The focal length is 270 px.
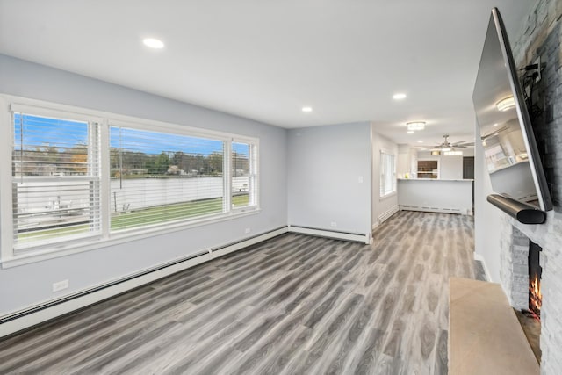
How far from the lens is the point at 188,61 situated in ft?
8.32

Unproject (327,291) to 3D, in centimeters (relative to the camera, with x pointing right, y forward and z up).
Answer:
(57, 331, -128)

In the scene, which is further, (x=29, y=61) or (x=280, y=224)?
(x=280, y=224)

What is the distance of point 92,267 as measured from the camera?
297cm

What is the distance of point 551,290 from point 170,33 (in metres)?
2.77

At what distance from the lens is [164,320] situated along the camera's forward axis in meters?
2.65

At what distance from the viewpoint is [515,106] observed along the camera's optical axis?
119cm

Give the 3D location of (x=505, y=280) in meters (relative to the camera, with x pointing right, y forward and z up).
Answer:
(1.99, 2.37, -0.83)

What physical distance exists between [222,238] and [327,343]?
280 centimetres

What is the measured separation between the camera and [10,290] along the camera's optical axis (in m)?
2.43

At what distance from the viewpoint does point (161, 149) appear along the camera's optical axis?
12.2 feet

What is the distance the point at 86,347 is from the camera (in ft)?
7.40

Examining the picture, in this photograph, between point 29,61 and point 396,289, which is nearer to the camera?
point 29,61

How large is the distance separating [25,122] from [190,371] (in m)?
2.70

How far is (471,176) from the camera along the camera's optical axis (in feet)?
42.6

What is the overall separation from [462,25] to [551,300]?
71.1 inches

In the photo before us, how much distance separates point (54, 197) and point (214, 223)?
222 cm

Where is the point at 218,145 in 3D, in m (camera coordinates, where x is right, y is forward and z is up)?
(-1.09, 4.62, 0.73)

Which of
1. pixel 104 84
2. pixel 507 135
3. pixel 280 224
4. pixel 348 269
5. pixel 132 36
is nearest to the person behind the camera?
pixel 507 135

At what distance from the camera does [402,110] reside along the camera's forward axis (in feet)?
14.3

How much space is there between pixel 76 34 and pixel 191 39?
2.82 feet

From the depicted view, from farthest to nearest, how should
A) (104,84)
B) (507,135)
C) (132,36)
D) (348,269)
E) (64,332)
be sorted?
(348,269) > (104,84) > (64,332) > (132,36) > (507,135)

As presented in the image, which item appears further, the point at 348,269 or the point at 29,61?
the point at 348,269
